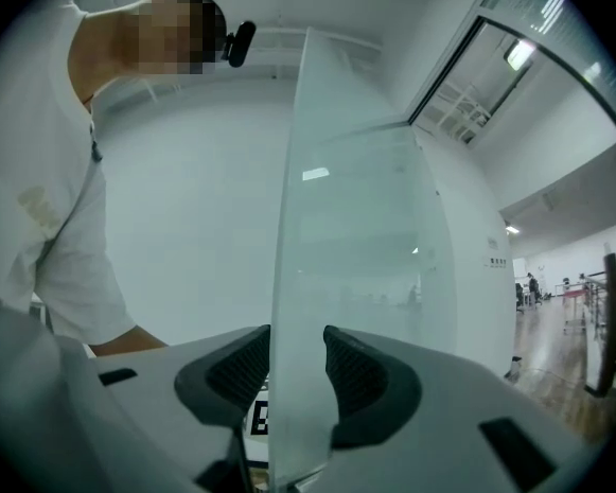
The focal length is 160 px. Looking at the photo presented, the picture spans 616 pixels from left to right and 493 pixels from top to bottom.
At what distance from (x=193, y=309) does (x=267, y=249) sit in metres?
0.523

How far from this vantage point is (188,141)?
3.204 feet

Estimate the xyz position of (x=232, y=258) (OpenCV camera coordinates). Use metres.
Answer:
(-0.406, 0.063, 0.809)

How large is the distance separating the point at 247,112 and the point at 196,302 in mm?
1542

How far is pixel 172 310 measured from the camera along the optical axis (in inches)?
26.80

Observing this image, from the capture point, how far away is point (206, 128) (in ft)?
3.377

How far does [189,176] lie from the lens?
2.954 feet

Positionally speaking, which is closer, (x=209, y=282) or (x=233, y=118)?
(x=209, y=282)

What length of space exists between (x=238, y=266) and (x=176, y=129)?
144.5cm

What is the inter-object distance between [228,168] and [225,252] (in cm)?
59.5

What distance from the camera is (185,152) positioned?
0.946 metres

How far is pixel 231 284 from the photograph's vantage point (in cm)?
77.0

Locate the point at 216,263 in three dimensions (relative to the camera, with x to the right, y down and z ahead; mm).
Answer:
(-494, 92, 791)

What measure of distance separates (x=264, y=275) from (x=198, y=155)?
3.386ft

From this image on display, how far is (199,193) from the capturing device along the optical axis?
880 millimetres

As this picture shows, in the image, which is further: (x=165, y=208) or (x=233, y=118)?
(x=233, y=118)

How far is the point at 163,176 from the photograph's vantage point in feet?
2.859

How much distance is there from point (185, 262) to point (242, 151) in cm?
84.6

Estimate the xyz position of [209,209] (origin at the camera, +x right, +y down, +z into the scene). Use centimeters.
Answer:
(-59.8, -22.8, 86.3)

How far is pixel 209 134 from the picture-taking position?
1.017m

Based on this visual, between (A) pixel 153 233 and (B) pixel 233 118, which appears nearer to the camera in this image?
(A) pixel 153 233
